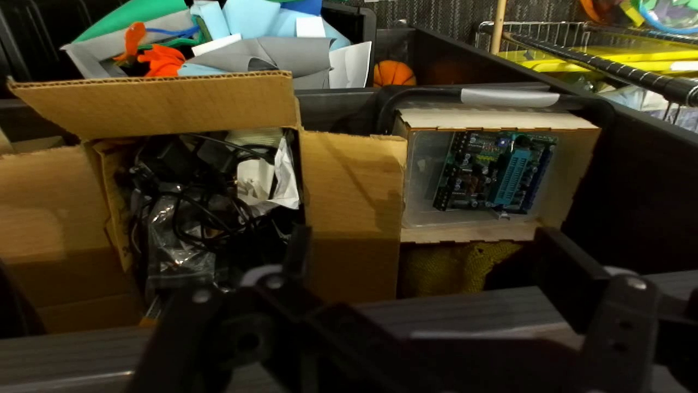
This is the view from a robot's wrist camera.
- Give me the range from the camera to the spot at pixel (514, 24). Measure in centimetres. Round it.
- Looks like 118 cm.
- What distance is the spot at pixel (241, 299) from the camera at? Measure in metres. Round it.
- I'd say 0.11 m.
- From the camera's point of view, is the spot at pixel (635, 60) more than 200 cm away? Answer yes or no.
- No
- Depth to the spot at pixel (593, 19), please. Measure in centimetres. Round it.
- The spot at pixel (593, 19) sits about 117 cm away.
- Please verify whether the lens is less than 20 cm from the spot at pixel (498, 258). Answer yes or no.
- No
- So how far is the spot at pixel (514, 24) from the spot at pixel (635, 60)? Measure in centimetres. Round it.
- Estimated: 35 cm.
